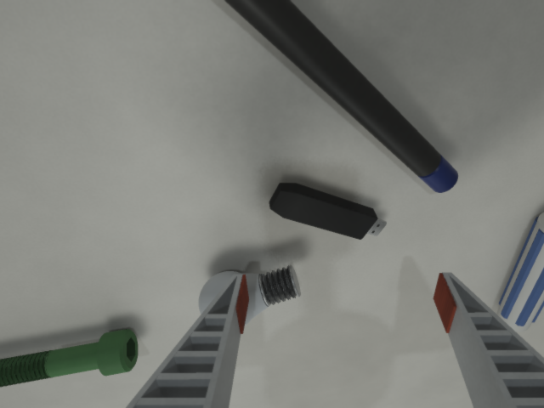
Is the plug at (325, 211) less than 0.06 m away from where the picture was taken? No.
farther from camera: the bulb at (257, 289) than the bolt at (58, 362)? No.
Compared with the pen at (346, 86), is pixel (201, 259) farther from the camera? Yes.
